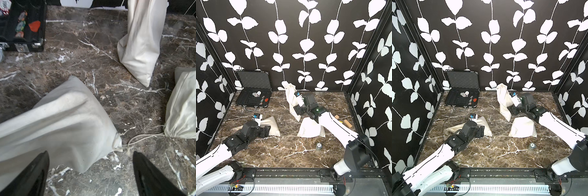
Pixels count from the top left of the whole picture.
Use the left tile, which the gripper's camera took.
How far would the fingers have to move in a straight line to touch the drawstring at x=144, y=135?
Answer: 22.7 cm
